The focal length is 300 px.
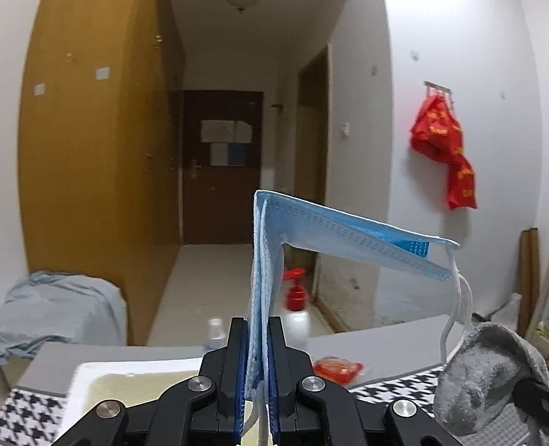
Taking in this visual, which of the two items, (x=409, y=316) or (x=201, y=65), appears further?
(x=201, y=65)

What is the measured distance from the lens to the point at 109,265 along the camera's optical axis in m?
1.272

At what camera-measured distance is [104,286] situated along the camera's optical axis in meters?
1.208

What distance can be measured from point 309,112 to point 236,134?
51.39 inches

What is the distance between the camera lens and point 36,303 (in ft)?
3.156

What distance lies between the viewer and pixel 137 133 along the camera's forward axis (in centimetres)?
151.6

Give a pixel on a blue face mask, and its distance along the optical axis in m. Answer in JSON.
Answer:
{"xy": [329, 232], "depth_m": 0.127}

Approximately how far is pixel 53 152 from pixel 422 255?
60.29 inches

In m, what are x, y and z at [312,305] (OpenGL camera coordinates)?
(0.313, -0.654, -2.307)

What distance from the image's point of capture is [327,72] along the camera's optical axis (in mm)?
2026

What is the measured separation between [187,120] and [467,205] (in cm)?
331.7

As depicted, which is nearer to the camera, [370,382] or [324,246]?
[324,246]

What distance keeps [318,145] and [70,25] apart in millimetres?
2189

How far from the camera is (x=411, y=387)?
0.404 m

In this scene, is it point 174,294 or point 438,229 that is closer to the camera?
point 438,229

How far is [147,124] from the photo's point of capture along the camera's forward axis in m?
1.747

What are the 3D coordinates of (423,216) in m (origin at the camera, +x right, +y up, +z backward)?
(0.787, 0.045, -1.434)

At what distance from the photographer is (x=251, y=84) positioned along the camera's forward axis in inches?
143.32
